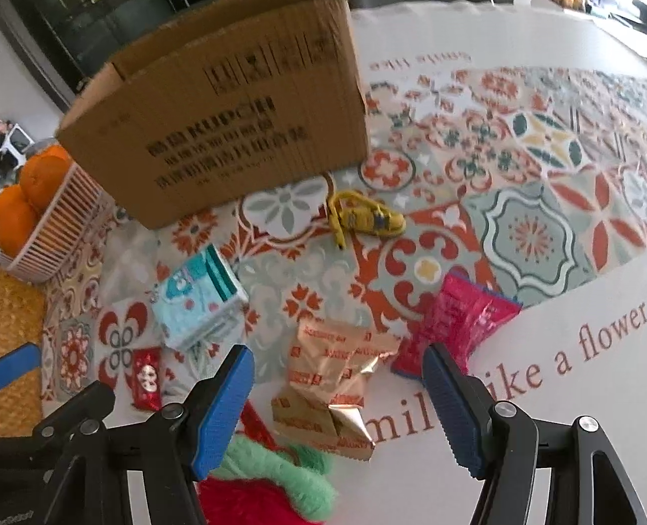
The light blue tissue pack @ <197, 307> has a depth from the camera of 0.206 m.
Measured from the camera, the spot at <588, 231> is 0.190 m away.
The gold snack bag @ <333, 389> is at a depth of 0.155 m.
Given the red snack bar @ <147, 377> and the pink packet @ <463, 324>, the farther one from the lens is the red snack bar.
